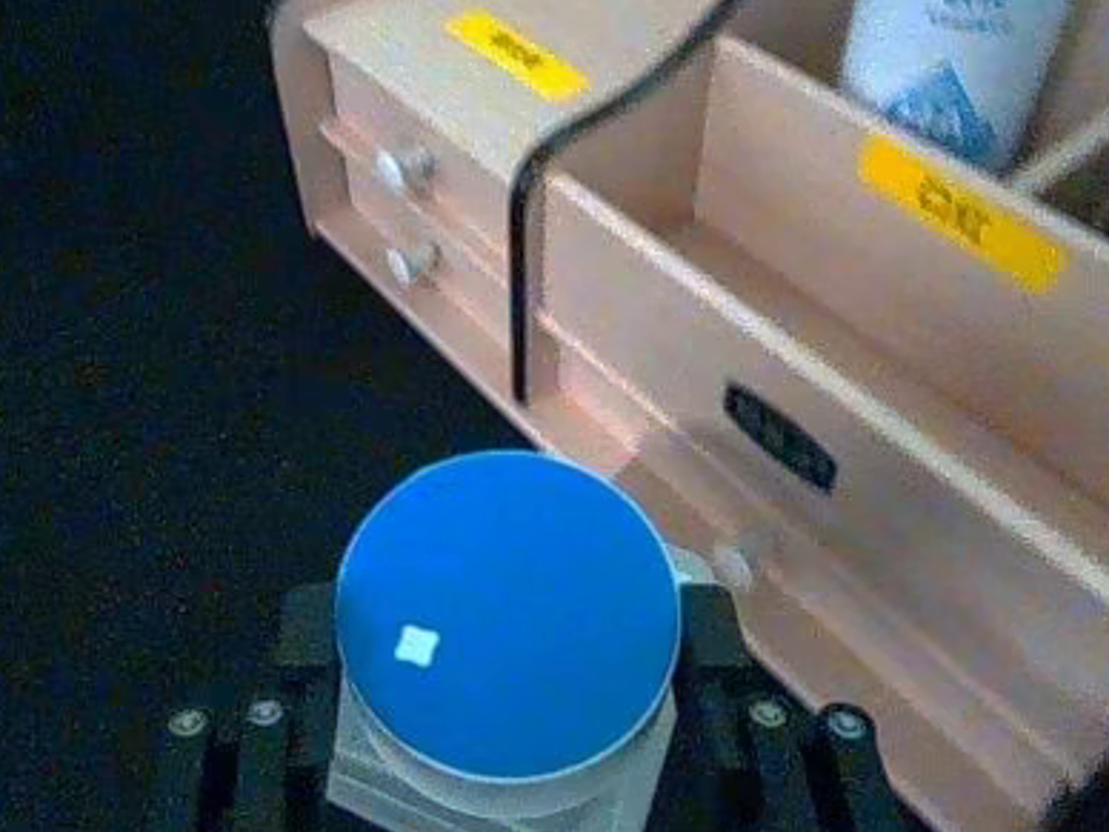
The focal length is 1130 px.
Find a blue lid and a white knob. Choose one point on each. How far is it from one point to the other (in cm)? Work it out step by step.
Blue lid: at (561, 650), depth ~ 14.8 cm
White knob: at (410, 164), depth ~ 31.7 cm
Difference across the image ~ 8.4 cm
Depth difference = 31.7 - 14.8 = 16.9 cm
Straight-line distance = sqrt(difference across the image**2 + depth difference**2) = sqrt(8.4**2 + 16.9**2) = 18.9 cm
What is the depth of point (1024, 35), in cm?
23.9
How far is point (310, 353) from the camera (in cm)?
35.4
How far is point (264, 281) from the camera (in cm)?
37.9
